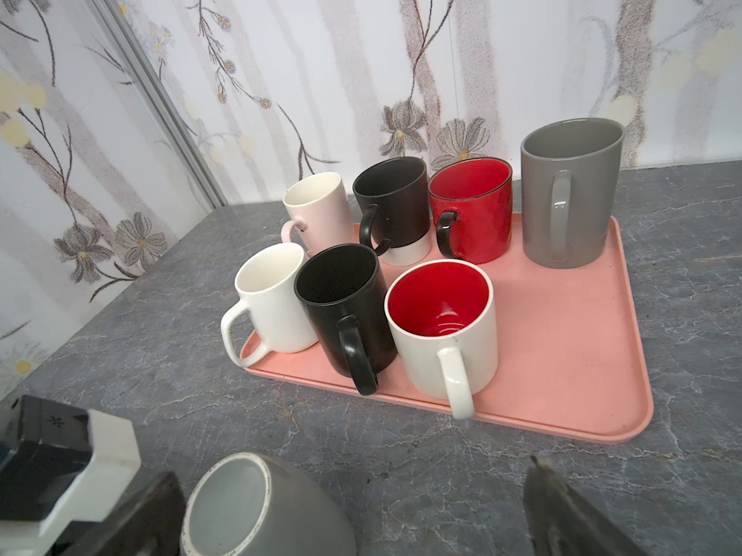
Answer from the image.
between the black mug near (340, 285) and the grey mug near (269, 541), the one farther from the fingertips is the black mug.
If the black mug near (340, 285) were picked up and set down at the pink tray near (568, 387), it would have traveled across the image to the right.
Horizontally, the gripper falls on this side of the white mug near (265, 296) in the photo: right
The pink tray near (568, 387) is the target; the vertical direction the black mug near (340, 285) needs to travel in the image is down.
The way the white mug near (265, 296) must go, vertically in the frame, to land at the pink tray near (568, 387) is down.
